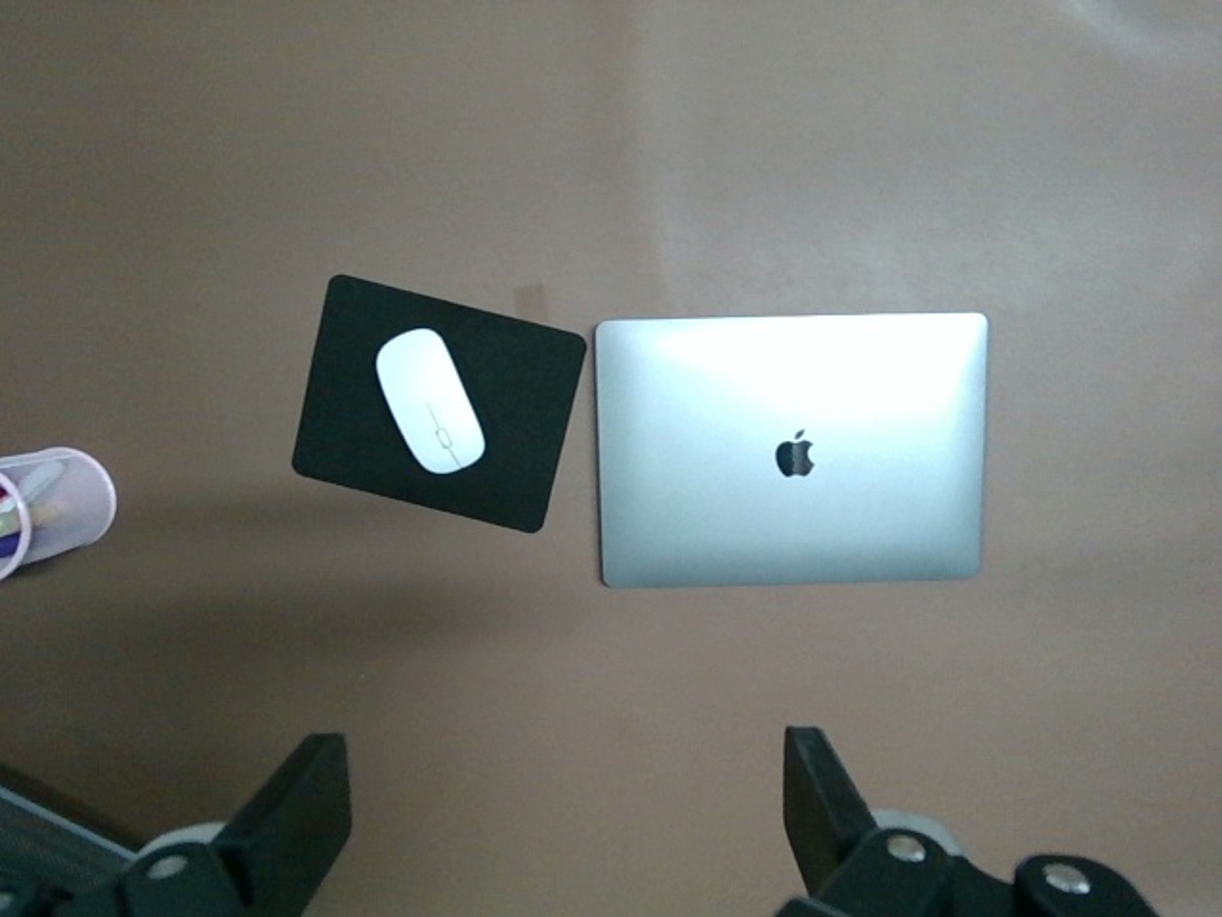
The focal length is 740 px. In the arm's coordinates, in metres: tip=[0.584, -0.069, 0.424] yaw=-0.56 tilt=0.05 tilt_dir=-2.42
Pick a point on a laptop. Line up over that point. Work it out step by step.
Laptop: at (778, 449)
Going straight down, the gripper lands at: (611, 473)
Error right in the image ≈ 0.131 m
Error up in the image ≈ 0.015 m
Image right, in the arm's axes = (cos(yaw), sin(yaw)) = (cos(-0.56), sin(-0.56)) = (0.847, -0.531)
Image up, in the arm's axes = (-sin(yaw), cos(yaw)) = (0.531, 0.847)
Move = error right × image right + error up × image up = 0.131 × (0.847, -0.531) + 0.015 × (0.531, 0.847) = (0.119, -0.057) m
Target = tip + move = (0.584, -0.069) + (0.119, -0.057) = (0.703, -0.126) m
Distance to move = √(0.119² + (-0.057)²) = 0.132 m
Already lined up (within 0.02 m)? 0.132 ≥ 0.02, so no
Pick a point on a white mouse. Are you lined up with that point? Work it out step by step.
White mouse: at (422, 386)
Going straight down, the gripper lands at: (611, 473)
Error right in the image ≈ -0.141 m
Error up in the image ≈ 0.071 m
Image right, in the arm's axes = (cos(yaw), sin(yaw)) = (cos(-0.56), sin(-0.56)) = (0.847, -0.531)
Image up, in the arm's axes = (-sin(yaw), cos(yaw)) = (0.531, 0.847)
Move = error right × image right + error up × image up = -0.141 × (0.847, -0.531) + 0.071 × (0.531, 0.847) = (-0.082, 0.135) m
Target = tip + move = (0.584, -0.069) + (-0.082, 0.135) = (0.502, 0.066) m
Distance to move = √((-0.082)² + 0.135²) = 0.158 m
Lined up (within 0.02 m)? 0.158 ≥ 0.02, so no
